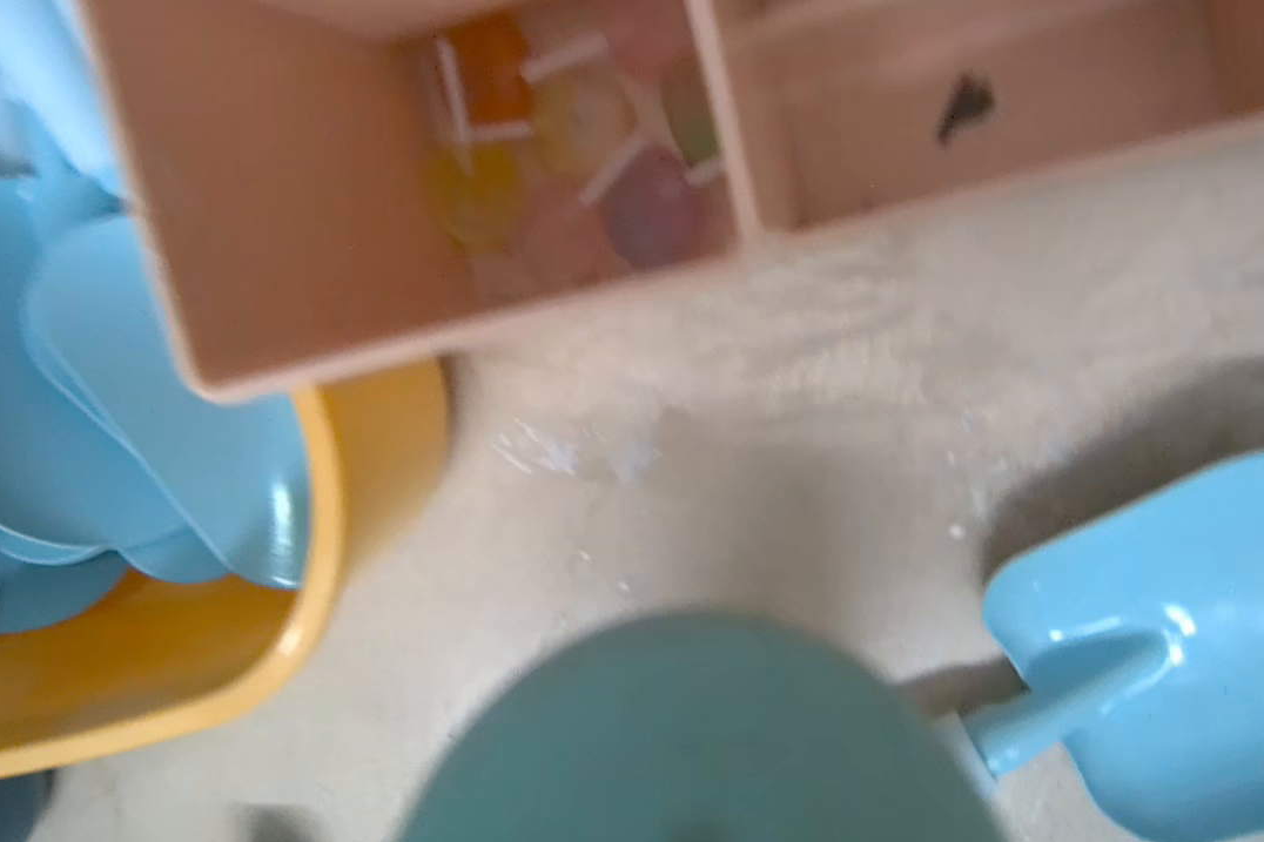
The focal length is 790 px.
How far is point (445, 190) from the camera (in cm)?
18.4
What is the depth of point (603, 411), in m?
0.201
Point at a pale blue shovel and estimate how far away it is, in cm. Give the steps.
Pixel: (1250, 638)
Edge pixels: (1175, 484), (1261, 829)
Size in pixels = sqrt((1261 - 1175)^2 + (829 - 484)^2) = 356 px
True size: about 7.6 cm
Depth = focal length * true size / size in pixels = 790 * 7.6 / 356 = 16.9 cm
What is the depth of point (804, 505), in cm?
19.3
